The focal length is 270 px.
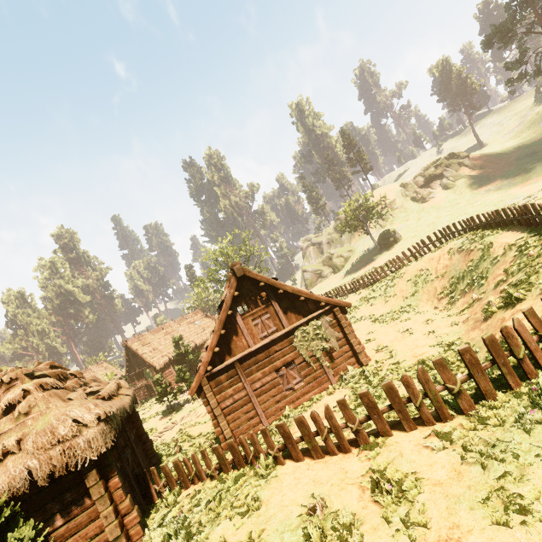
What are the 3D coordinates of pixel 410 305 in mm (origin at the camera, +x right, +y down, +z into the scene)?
(10479, 2635, 20528)

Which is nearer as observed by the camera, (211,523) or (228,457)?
(211,523)

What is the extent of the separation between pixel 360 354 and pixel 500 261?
28.2 feet

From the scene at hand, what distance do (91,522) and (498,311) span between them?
15341mm

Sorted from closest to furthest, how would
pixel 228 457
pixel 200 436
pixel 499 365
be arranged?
pixel 499 365, pixel 228 457, pixel 200 436

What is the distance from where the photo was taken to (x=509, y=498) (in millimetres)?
4020

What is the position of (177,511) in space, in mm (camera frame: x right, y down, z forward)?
(-2679, 6944, 7895)

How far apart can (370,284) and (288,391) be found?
58.2 ft

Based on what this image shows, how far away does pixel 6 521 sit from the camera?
6973 millimetres

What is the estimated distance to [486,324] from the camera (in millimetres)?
10976

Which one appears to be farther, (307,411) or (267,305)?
(267,305)

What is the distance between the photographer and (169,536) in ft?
22.5

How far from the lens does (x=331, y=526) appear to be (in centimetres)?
498

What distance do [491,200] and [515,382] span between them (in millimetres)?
38651

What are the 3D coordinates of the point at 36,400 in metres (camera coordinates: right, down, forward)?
(-7.05, 3.90, 8.23)

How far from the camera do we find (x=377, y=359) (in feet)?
47.6

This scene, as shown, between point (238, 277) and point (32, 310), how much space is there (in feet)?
296

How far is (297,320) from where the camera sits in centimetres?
1487

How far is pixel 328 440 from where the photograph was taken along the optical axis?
7.10 m

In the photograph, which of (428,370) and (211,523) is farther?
(428,370)

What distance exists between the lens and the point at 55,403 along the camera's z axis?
8.22 m

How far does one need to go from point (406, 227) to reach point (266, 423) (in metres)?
44.2

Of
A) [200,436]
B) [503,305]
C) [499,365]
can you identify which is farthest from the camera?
[200,436]
